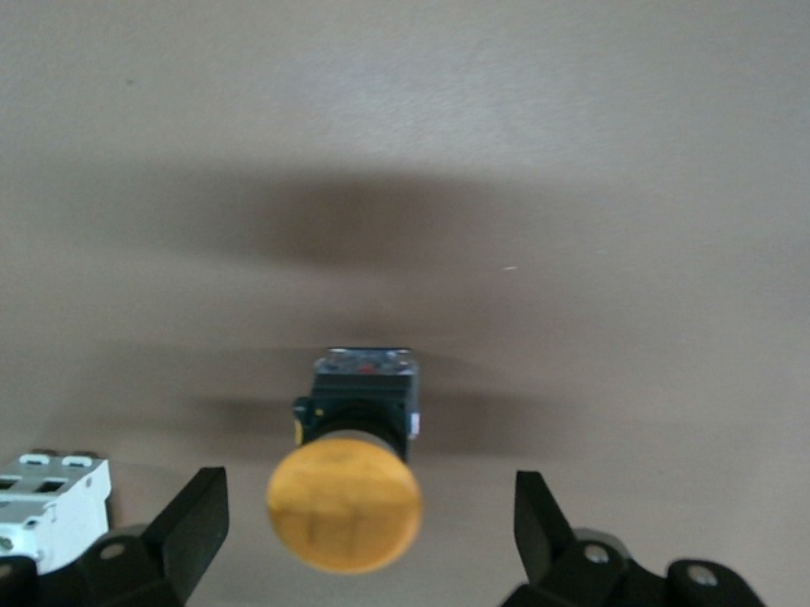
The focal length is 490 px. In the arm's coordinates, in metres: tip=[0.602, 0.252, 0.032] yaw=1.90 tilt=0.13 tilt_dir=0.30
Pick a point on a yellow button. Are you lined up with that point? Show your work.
Yellow button: pixel (343, 502)
Going straight down, the gripper lands at: (376, 483)
Error right in the image ≈ -0.005 m
Error up in the image ≈ 0.023 m, after correcting for the viewing angle (in raw pixels, the point is below the landing spot)
Image right, in the arm's axes = (cos(yaw), sin(yaw)) = (cos(1.90), sin(1.90)) = (-0.323, 0.946)
Image up, in the arm's axes = (-sin(yaw), cos(yaw)) = (-0.946, -0.323)
Move = error right × image right + error up × image up = -0.005 × (-0.323, 0.946) + 0.023 × (-0.946, -0.323) = (-0.020, -0.012) m
Target = tip + move = (0.602, 0.252) + (-0.020, -0.012) = (0.582, 0.240) m
Distance to move = √((-0.020)² + (-0.012)²) = 0.023 m
Lined up (within 0.02 m)? 0.023 ≥ 0.02, so no
